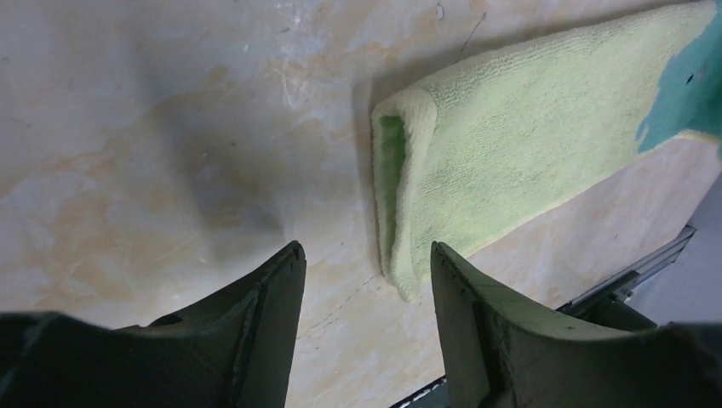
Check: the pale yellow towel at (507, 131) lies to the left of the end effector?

no

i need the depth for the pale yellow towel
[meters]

about 0.189 meters

